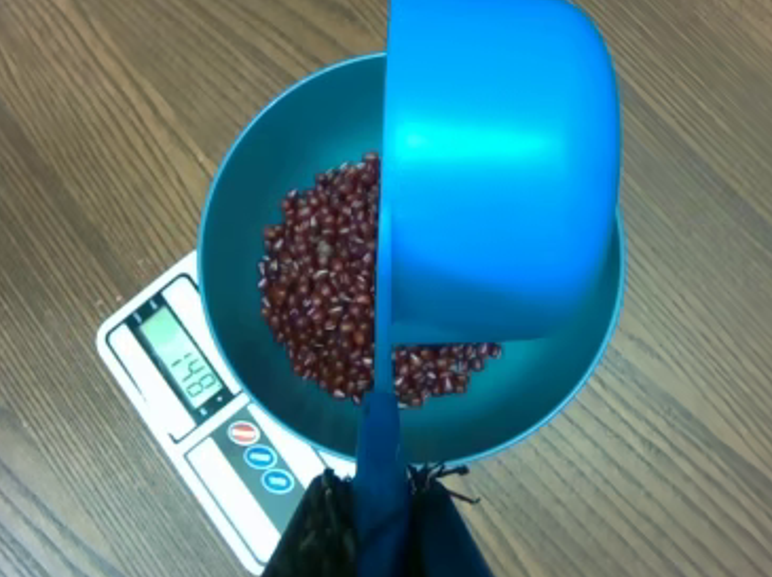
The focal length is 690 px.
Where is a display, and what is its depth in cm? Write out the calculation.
Position in the image: (180, 358)
Endpoints: (150, 315), (209, 398)
Apparent size = √((209 − 150)² + (398 − 315)²) = 102 px
True size ≈ 5.2 cm
Depth = focal length × true size / apparent size = 690 × 5.2 / 102 = 35.2 cm
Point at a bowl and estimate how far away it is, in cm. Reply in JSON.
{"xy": [311, 132], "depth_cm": 31.1}
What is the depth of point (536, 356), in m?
0.30
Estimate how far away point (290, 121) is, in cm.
29.6
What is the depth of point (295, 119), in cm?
29.6
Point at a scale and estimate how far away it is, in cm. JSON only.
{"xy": [246, 466], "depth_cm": 33.4}
